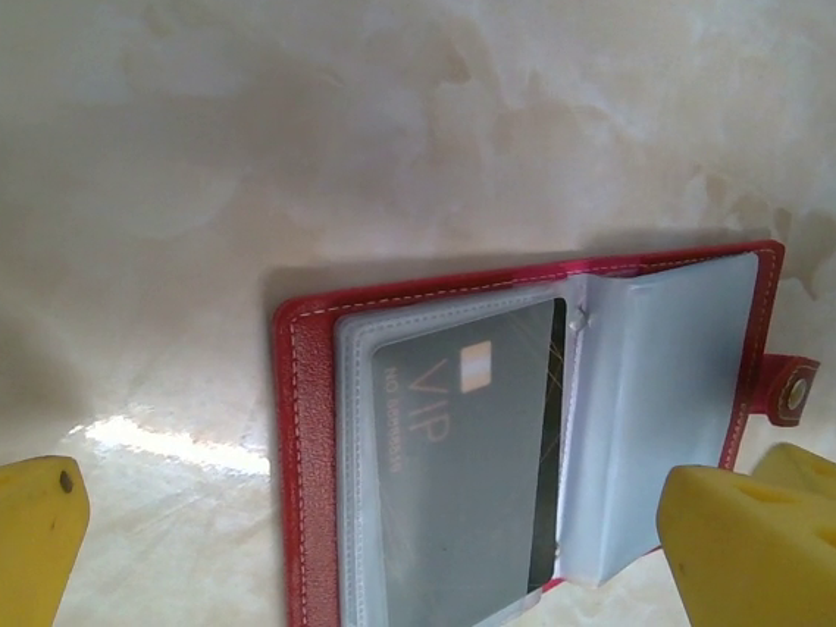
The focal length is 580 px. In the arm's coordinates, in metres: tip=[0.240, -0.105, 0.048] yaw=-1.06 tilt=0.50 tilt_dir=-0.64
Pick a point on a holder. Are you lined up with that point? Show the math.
Holder: at (304, 480)
Going straight down, the gripper lands at: (302, 404)
Offset right in the image: about 0.000 m
Offset up in the image: about -0.020 m
Image right, in the arm's axes = (cos(yaw), sin(yaw)) = (cos(-1.06), sin(-1.06)) = (0.489, -0.872)
Image up, in the arm's axes = (-sin(yaw), cos(yaw)) = (0.872, 0.489)
Move = offset right * image right + offset up * image up = 0.000 * (0.489, -0.872) + (-0.020) * (0.872, 0.489) = (-0.017, -0.010) m
New position = tip + move = (0.240, -0.105) + (-0.017, -0.010) = (0.223, -0.115) m
Length of the move = sqrt((-0.017)^2 + (-0.010)^2) = 0.01972 m
Lined up (within 0.02 m)? 0.01972 < 0.02, so yes
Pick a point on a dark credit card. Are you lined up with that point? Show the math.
Dark credit card: at (473, 464)
Going straight down, the gripper lands at: (302, 404)
Offset right in the image: about 0.038 m
Offset up in the image: about -0.020 m
Image right, in the arm's axes = (cos(yaw), sin(yaw)) = (cos(-1.06), sin(-1.06)) = (0.489, -0.872)
Image up, in the arm's axes = (-sin(yaw), cos(yaw)) = (0.872, 0.489)
Move = offset right * image right + offset up * image up = 0.038 * (0.489, -0.872) + (-0.020) * (0.872, 0.489) = (0.001, -0.043) m
New position = tip + move = (0.240, -0.105) + (0.001, -0.043) = (0.241, -0.148) m
Length of the move = sqrt(0.001^2 + (-0.043)^2) = 0.043 m
Lined up (within 0.02 m)? 0.043 >= 0.02, so no
